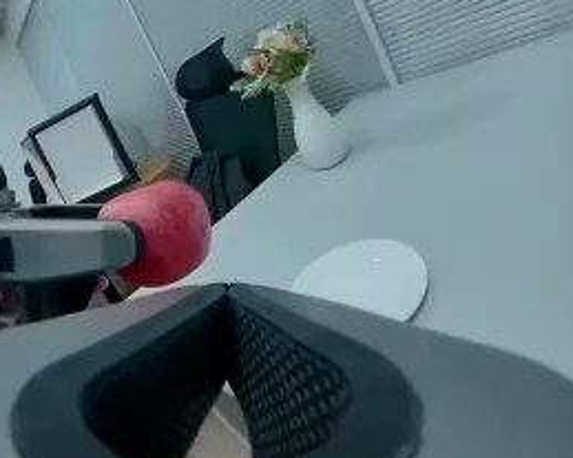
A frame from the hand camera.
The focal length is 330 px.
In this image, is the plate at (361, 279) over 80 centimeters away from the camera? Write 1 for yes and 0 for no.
0
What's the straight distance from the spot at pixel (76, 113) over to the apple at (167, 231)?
148.7 centimeters
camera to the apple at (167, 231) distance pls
18.6 centimeters
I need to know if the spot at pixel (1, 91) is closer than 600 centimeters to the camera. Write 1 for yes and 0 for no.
1
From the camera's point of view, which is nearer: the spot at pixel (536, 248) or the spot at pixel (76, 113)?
the spot at pixel (536, 248)
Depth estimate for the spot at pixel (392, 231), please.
43.7 centimeters
